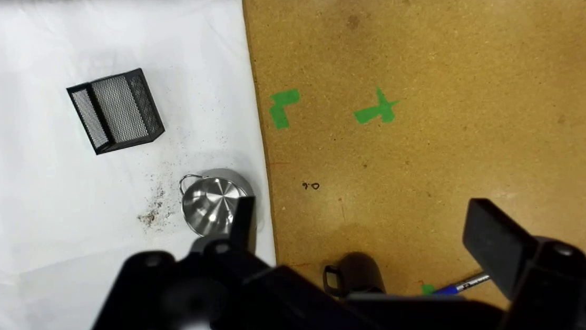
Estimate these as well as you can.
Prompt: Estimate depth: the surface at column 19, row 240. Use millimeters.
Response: 726 mm

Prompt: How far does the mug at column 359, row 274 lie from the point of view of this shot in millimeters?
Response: 647 mm

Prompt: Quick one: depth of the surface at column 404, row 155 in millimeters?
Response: 658 mm

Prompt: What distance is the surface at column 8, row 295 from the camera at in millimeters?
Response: 767 mm

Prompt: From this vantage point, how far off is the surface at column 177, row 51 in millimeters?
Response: 606 mm

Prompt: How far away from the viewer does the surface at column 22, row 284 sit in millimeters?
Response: 759 mm

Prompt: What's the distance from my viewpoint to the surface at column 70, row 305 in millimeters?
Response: 775 mm

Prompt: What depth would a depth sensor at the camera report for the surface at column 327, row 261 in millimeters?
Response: 740 mm

